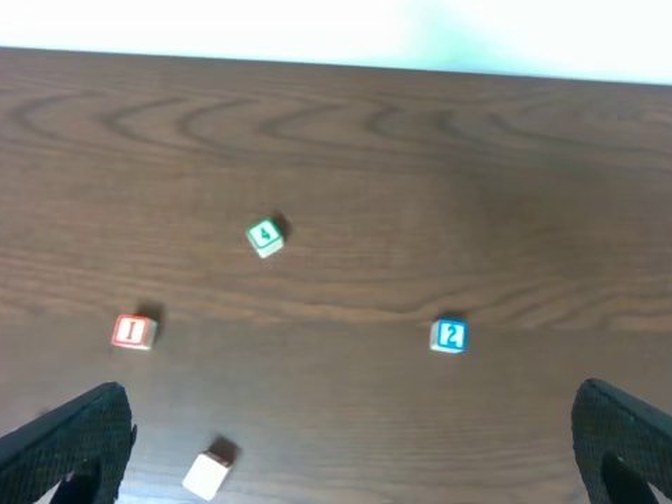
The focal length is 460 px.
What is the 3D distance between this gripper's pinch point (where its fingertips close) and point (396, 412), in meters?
0.42

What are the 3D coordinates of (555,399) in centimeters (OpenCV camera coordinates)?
(24.1, 16.3, 49.4)

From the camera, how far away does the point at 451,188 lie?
0.57 m

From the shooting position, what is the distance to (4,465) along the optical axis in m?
0.07

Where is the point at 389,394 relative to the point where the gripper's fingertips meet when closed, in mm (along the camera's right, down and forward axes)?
(57, 119, 394)

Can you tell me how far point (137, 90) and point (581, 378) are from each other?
64.3cm

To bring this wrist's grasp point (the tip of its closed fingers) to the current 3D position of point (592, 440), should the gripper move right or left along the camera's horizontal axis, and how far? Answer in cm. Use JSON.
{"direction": "right", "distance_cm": 4.6}

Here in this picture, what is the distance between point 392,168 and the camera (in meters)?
0.57

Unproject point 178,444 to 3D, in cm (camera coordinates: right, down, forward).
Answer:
(-16.1, 19.6, 46.5)

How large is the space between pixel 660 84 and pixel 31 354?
879 millimetres

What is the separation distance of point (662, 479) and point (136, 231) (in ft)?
1.79

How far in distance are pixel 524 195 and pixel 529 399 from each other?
0.25 meters

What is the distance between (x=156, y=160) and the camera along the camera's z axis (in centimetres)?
56.0

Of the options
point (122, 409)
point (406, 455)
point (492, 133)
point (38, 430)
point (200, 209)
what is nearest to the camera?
point (38, 430)

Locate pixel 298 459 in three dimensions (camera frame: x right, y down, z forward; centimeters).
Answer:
(-3.8, 21.3, 46.6)

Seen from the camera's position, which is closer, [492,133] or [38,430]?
[38,430]

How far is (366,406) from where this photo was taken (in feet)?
1.59

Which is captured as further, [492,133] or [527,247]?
[492,133]

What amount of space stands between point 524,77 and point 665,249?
0.29 meters

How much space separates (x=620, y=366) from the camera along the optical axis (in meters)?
0.51

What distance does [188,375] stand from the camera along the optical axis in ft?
1.59

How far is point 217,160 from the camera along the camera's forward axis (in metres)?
0.56

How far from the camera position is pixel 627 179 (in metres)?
0.58

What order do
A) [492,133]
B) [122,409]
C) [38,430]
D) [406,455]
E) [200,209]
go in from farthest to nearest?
[492,133]
[200,209]
[406,455]
[122,409]
[38,430]

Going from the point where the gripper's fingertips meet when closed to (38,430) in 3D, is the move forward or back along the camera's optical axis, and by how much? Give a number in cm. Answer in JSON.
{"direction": "back", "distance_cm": 2.0}

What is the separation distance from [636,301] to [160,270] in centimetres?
55.9

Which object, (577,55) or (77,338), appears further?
(577,55)
